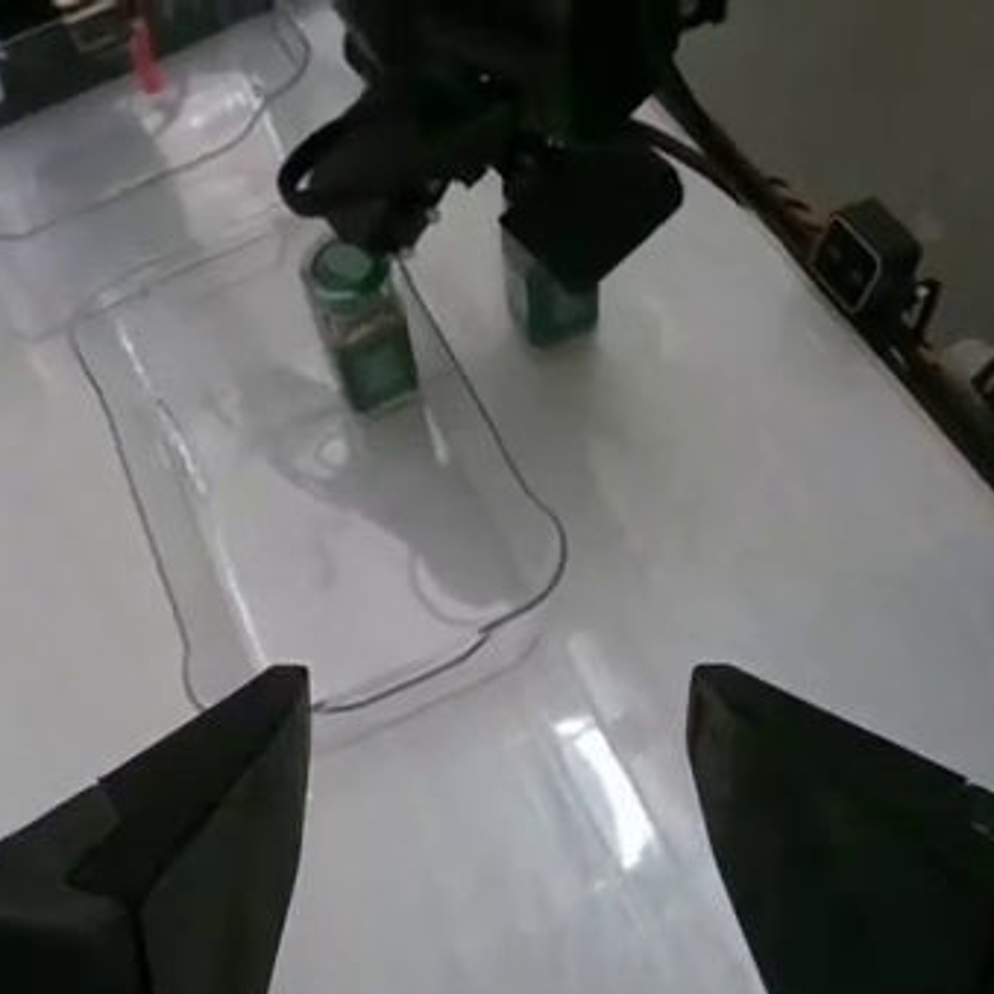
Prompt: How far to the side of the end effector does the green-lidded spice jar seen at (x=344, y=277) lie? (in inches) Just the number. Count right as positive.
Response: -1.8

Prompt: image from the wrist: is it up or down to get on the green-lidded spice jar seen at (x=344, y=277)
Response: up

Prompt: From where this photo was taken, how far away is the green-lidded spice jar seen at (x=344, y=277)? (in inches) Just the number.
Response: 18.0

